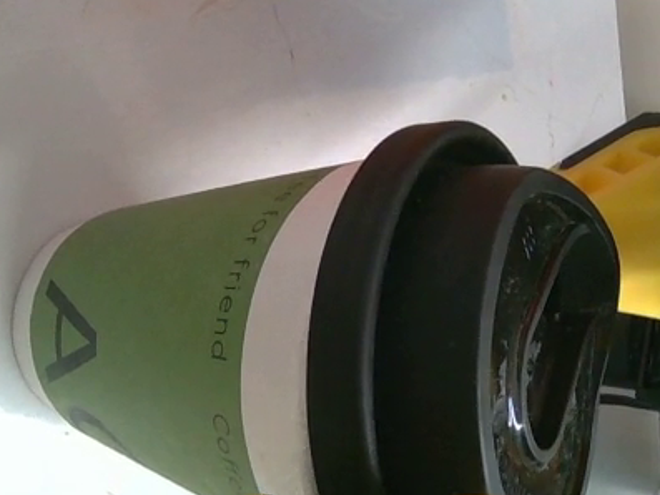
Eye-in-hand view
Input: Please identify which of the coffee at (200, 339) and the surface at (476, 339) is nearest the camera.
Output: the surface at (476, 339)
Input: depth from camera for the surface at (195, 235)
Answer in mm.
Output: 120 mm
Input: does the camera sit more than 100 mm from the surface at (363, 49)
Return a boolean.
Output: true
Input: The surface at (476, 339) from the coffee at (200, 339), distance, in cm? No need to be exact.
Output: 5 cm
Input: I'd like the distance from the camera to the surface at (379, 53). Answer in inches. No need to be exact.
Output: 12 in
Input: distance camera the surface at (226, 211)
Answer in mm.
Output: 120 mm
